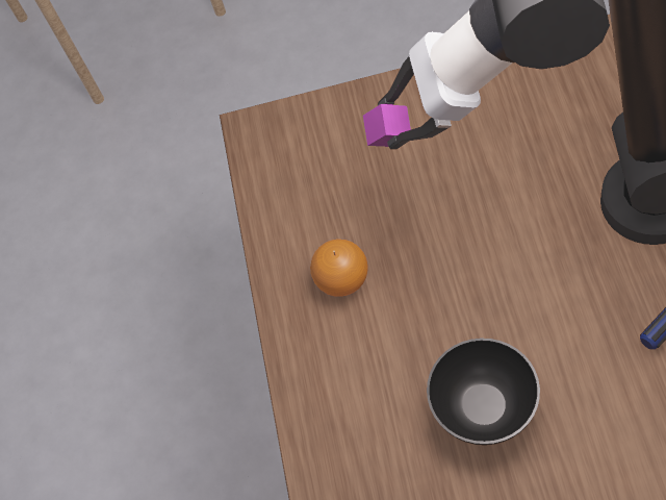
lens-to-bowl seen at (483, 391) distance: 134 cm
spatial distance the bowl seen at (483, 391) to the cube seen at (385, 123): 38 cm
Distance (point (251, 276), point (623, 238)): 53 cm
